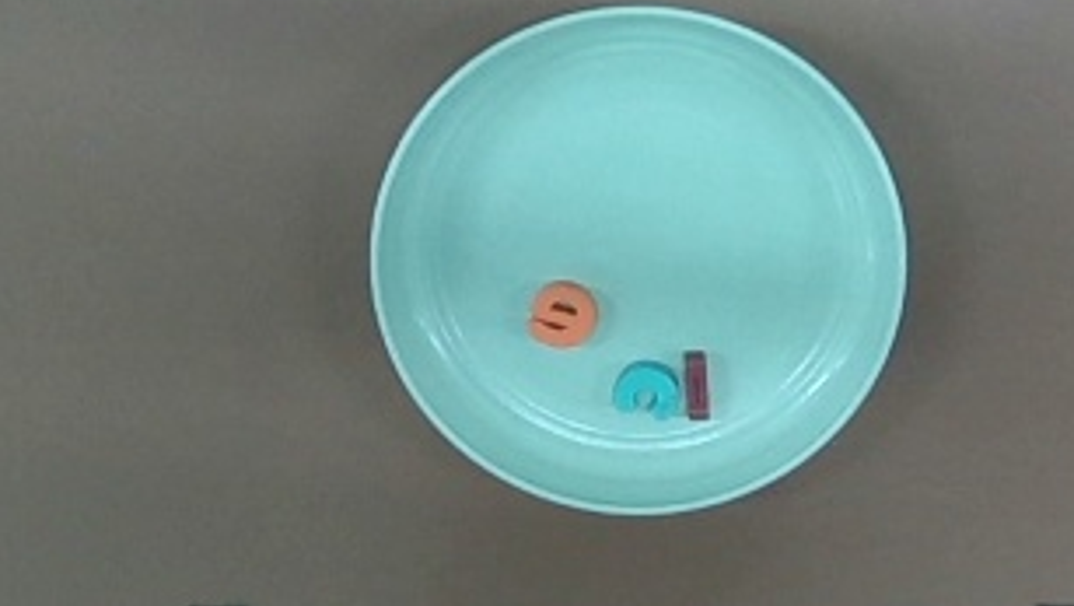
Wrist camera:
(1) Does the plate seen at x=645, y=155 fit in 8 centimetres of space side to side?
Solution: No
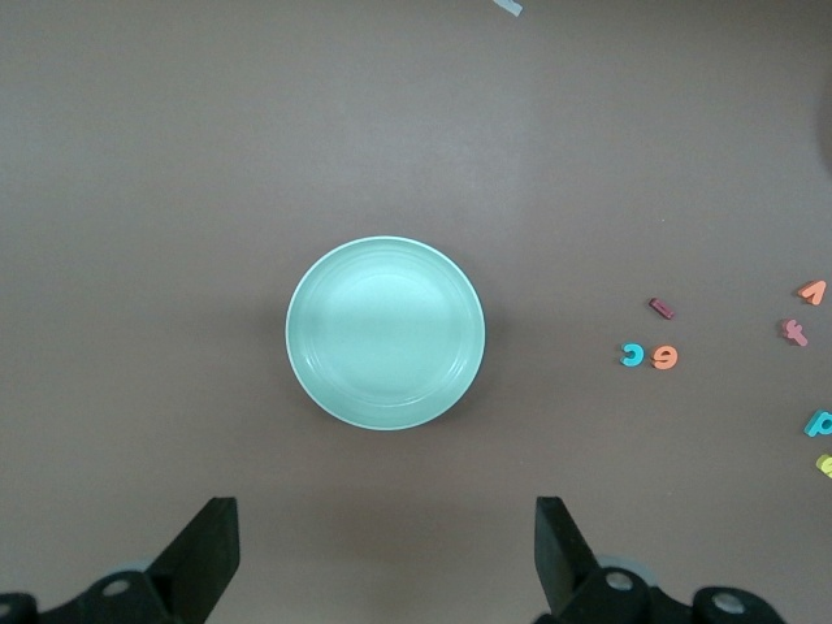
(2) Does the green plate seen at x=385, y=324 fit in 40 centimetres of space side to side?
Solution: Yes
